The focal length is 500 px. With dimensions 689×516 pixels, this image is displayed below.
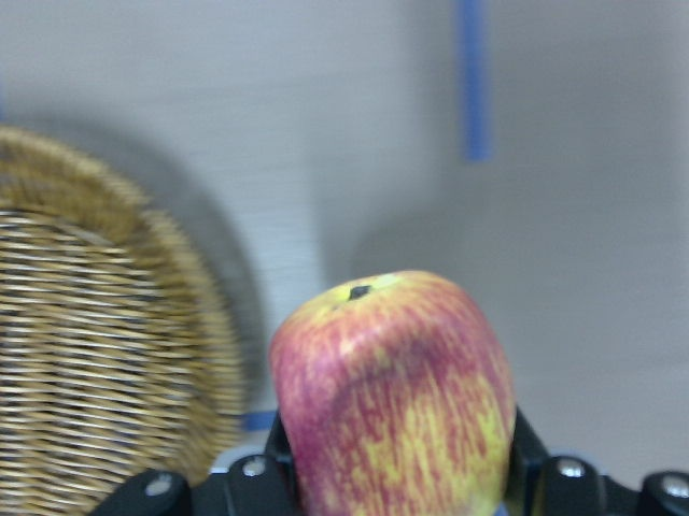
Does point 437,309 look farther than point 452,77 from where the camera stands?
No

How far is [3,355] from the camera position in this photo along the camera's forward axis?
0.26 metres

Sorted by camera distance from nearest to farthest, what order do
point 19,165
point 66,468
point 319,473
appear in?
1. point 319,473
2. point 19,165
3. point 66,468

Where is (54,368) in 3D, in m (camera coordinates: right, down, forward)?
(-0.153, 0.057, 0.256)

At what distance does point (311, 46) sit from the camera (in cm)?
24.1

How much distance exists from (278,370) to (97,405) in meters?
0.18

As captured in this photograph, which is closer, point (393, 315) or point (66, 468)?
point (393, 315)

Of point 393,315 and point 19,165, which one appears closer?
point 393,315

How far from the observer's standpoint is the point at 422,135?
24.6cm

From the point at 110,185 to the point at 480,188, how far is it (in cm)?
17.5

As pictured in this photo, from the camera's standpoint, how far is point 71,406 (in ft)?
0.85

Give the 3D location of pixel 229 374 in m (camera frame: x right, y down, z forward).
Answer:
(-0.061, 0.058, 0.249)

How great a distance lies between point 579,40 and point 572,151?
5.2 cm

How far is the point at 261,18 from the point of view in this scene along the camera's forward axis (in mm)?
240

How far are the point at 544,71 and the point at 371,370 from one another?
0.634 feet

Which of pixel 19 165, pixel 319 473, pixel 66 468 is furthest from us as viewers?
pixel 66 468

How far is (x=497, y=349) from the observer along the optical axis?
130 millimetres

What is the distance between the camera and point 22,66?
24.2 centimetres

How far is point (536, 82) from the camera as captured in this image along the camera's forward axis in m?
0.24

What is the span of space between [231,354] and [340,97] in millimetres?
136

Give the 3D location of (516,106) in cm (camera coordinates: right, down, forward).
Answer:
(7.9, -7.4, 24.5)

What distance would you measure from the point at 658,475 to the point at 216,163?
8.45 inches

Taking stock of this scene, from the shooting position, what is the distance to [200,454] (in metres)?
0.26
